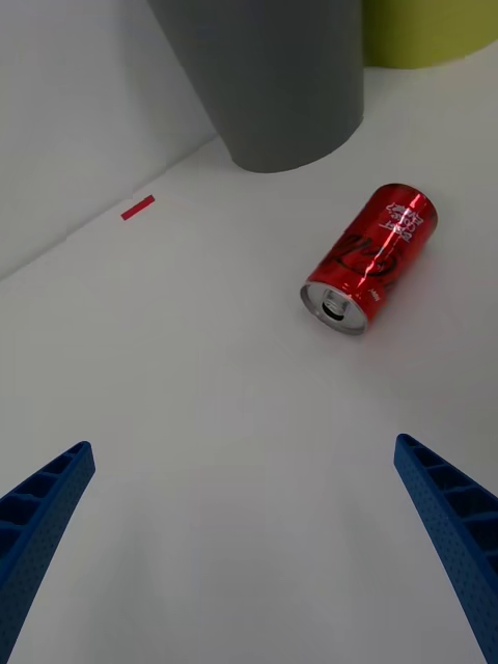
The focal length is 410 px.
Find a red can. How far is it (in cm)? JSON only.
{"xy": [358, 275], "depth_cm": 25.5}
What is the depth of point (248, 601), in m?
0.218
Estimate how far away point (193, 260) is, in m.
0.399
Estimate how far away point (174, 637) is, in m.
0.221
